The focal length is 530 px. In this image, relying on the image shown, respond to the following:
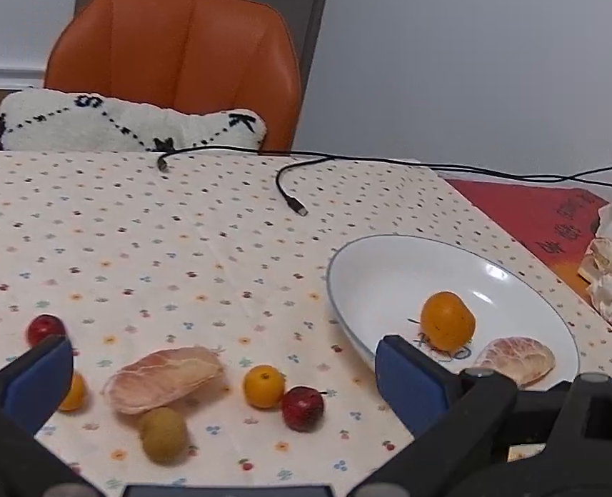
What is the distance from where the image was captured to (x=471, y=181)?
812 millimetres

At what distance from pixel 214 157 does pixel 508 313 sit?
0.38m

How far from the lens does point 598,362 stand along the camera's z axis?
0.44 m

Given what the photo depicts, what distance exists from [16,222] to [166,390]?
0.23m

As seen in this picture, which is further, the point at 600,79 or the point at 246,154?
the point at 600,79

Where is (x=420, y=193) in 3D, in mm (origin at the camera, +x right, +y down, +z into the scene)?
(152, -70, 688)

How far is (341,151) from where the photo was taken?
1828 mm

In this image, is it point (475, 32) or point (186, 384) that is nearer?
point (186, 384)

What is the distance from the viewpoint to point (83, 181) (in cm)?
49.4

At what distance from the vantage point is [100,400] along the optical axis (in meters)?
0.28

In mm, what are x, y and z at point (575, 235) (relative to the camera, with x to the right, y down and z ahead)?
(410, -14, 732)

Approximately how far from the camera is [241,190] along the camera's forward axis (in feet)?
1.84

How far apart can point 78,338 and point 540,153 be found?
3.651 ft

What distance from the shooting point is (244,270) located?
432 mm

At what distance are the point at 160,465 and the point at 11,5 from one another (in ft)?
5.45

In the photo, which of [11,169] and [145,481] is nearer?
[145,481]

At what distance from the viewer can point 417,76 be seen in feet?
4.84

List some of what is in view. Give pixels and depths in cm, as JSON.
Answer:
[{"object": "plate", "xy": [375, 268], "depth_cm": 43.9}]
